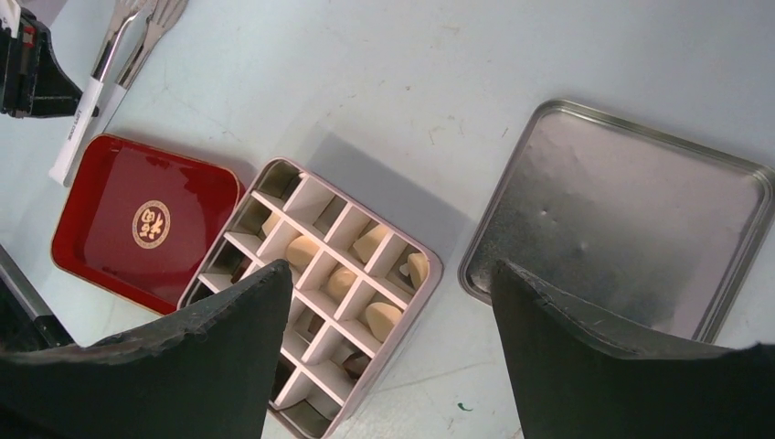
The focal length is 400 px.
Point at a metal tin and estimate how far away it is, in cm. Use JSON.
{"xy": [628, 214], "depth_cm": 31.5}
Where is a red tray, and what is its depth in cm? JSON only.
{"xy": [152, 201], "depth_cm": 45.5}
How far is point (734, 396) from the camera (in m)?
0.047
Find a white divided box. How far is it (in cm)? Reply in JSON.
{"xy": [315, 219], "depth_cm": 38.1}
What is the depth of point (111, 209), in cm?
47.3
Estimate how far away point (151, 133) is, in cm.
47.5
